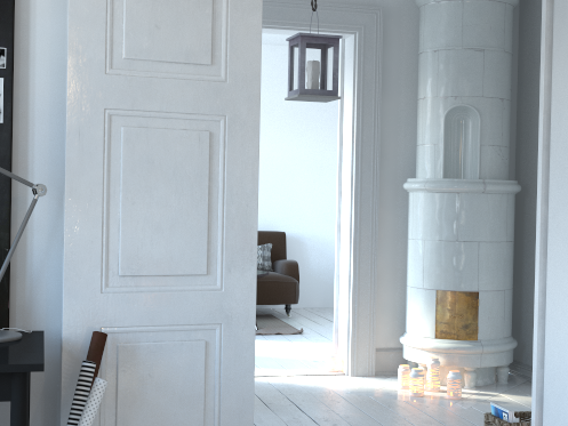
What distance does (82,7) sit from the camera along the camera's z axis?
130 inches

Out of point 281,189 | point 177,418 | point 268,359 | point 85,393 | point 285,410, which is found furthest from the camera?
point 281,189

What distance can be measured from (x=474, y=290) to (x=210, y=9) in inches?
138

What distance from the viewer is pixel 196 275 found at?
348 cm

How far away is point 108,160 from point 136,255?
33 cm

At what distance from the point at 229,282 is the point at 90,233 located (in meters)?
0.51

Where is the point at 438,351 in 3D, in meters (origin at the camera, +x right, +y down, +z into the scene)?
(0.99, 0.88, 6.43)

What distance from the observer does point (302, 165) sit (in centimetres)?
1088

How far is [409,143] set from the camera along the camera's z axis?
696 centimetres

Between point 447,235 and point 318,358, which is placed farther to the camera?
point 318,358

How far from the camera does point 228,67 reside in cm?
349

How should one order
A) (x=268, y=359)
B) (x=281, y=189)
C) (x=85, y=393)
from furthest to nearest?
1. (x=281, y=189)
2. (x=268, y=359)
3. (x=85, y=393)

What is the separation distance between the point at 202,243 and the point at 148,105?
502mm

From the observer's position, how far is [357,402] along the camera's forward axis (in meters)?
5.97

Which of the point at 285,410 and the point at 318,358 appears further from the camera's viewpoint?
the point at 318,358

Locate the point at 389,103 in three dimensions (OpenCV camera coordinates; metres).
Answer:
(0.72, -0.75, 6.91)

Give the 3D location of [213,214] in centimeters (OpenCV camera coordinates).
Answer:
(-24, 0, 350)

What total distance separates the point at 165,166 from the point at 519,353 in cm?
431

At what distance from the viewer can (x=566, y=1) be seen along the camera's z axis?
13.2 feet

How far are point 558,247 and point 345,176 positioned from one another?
9.93 ft

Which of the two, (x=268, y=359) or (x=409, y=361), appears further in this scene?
(x=268, y=359)

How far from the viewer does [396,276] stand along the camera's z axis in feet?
22.8

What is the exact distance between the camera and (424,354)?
256 inches
